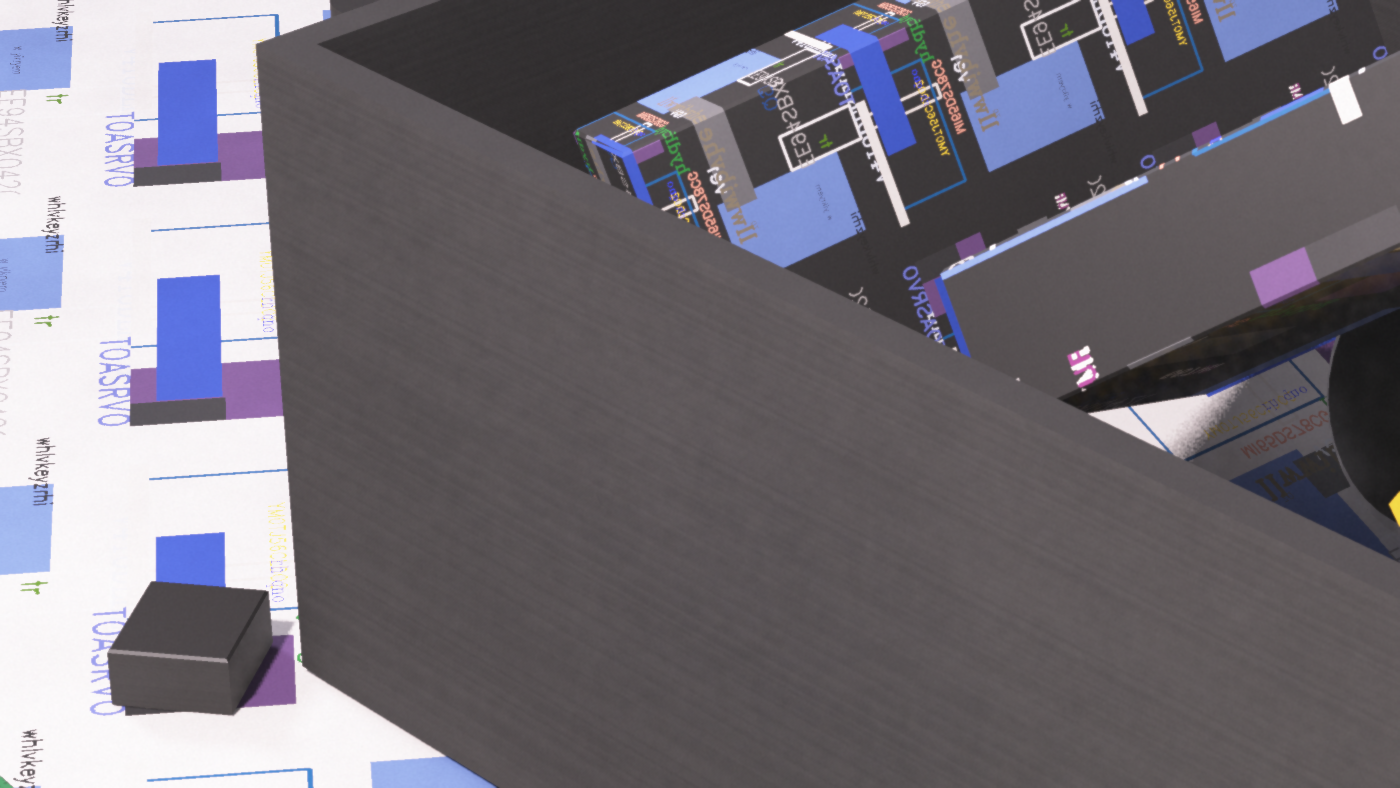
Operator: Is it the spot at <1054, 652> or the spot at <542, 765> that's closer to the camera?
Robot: The spot at <1054, 652>.
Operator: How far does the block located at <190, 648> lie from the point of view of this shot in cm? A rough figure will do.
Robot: 132 cm.
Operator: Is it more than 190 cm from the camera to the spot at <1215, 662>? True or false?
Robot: False.
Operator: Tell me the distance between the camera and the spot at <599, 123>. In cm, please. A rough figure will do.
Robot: 122 cm.
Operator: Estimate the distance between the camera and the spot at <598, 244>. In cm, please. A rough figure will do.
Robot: 117 cm.
